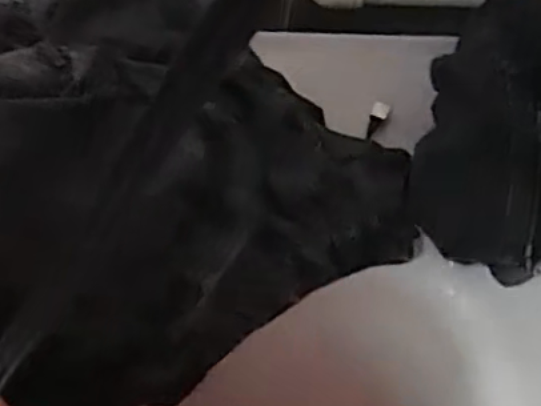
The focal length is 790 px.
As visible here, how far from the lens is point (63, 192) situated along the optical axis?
1.493 ft

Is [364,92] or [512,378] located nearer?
[512,378]

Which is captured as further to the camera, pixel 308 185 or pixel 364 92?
pixel 364 92

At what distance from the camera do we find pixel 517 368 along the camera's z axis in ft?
1.594

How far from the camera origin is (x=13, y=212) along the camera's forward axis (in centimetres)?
45.2

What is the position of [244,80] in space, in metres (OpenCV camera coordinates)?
(-0.017, -0.080, 0.513)

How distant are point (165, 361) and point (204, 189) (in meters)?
0.107

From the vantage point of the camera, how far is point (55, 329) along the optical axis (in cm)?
47.4

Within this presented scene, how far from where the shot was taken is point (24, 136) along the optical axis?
1.465 feet

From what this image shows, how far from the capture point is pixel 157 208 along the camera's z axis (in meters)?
0.472

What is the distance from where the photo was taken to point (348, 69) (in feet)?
1.868

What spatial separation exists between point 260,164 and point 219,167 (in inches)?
1.10

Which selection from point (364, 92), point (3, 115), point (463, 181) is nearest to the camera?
point (3, 115)

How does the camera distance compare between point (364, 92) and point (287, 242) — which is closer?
point (287, 242)

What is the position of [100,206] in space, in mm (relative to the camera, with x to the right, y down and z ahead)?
(-100, 2, 462)

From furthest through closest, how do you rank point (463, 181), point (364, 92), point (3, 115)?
point (364, 92), point (463, 181), point (3, 115)

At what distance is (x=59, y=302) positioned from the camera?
0.470 m

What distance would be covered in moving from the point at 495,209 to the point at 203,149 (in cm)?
18.2

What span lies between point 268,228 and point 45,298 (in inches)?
5.52

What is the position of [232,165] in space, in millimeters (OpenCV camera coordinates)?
(-24, -23, 490)

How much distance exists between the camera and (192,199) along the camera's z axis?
0.479 metres

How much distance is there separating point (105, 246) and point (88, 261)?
0.045 ft

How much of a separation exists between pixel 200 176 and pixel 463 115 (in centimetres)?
16.2
